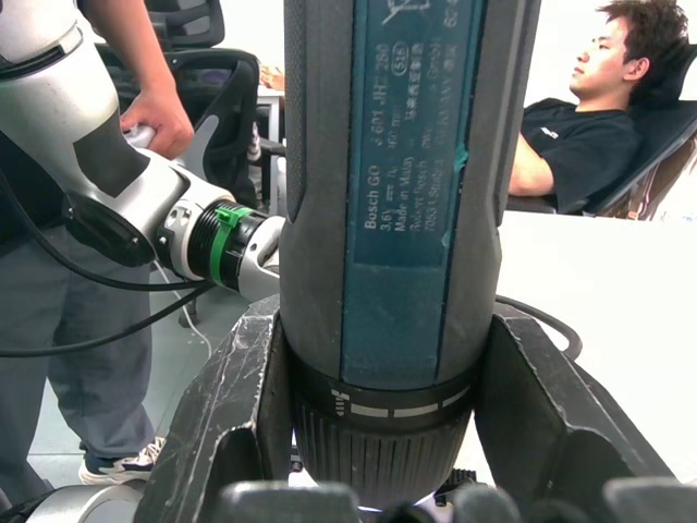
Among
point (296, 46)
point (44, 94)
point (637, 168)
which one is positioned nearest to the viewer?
point (296, 46)

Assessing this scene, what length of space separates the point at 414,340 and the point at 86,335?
770 mm

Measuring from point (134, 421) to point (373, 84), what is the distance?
3.280 feet

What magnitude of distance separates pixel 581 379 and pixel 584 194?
1.077 m

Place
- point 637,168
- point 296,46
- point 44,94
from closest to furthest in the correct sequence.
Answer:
point 296,46
point 44,94
point 637,168

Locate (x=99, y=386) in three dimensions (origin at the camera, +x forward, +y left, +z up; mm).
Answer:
(785, 463, -243)

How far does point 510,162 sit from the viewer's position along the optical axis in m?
0.062

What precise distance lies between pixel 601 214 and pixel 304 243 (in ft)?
3.920

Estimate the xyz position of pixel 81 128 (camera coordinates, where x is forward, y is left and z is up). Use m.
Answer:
(0.242, 0.153, 0.072)

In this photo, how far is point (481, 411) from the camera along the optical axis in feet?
0.267

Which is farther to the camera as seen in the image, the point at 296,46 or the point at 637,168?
the point at 637,168

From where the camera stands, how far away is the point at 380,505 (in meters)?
0.084

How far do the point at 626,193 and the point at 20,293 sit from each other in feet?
4.191

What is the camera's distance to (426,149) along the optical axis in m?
0.058

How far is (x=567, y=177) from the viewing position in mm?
968

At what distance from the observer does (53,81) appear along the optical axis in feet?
0.736

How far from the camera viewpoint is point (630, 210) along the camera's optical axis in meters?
1.112

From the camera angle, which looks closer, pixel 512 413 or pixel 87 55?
pixel 512 413

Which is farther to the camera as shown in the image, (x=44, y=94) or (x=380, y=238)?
(x=44, y=94)

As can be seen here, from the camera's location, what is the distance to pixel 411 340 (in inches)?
2.59

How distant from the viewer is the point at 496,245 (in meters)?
0.065

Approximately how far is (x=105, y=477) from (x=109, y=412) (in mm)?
203

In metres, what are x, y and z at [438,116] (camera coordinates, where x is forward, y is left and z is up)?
(0.057, -0.012, 0.018)
